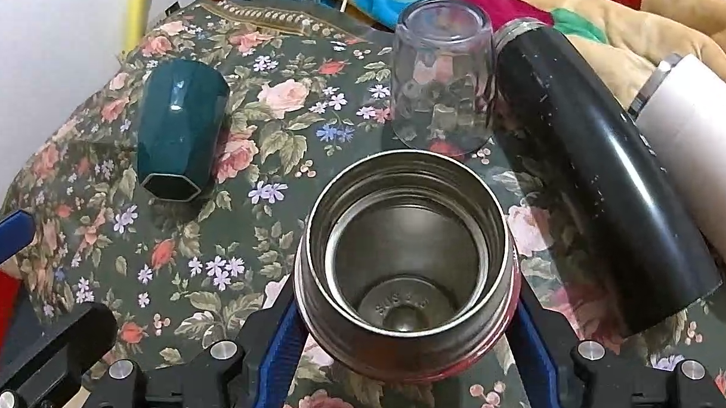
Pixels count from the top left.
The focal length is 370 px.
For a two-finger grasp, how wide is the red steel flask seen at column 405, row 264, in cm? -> 6.0 centimeters
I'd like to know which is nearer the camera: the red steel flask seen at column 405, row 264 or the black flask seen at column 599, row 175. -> the red steel flask
